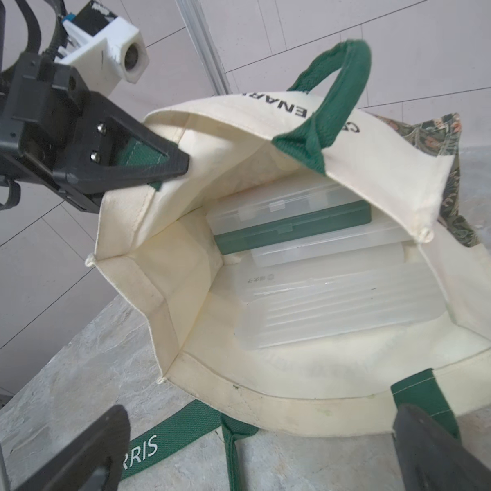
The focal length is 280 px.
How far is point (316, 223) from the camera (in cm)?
31.9
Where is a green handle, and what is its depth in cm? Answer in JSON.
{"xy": [312, 137], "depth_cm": 14.5}
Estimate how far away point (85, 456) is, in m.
0.071
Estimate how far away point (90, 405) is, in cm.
37.2
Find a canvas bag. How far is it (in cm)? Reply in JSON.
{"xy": [312, 387], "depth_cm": 27.5}
